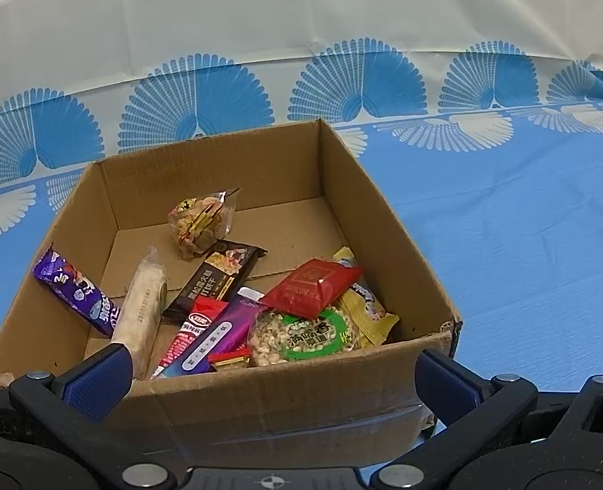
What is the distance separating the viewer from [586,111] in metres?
0.788

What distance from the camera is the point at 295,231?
480 mm

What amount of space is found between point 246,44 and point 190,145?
32.0cm

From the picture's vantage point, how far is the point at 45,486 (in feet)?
0.153

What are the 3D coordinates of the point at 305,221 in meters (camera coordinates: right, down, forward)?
(0.005, -0.027, 0.493)

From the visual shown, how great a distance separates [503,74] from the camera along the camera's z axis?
2.594ft

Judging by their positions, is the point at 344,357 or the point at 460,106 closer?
the point at 344,357

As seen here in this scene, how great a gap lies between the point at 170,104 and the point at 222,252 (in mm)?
394

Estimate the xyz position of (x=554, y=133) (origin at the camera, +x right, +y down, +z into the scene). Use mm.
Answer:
(477, -207, 696)

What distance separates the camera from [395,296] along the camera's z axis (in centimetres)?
31.2

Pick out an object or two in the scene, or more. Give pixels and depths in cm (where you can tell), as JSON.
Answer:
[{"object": "open cardboard box", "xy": [273, 416], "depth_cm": 21.9}, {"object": "purple tube", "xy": [220, 335], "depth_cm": 32.8}, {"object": "clear nut bag", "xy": [200, 224]}]

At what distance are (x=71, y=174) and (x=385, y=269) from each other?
61.2cm

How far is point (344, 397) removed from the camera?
0.219 metres

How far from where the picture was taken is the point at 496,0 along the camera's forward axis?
72.4cm

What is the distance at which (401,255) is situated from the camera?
287mm

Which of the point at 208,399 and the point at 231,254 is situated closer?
the point at 208,399

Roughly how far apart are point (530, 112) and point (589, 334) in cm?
61.2
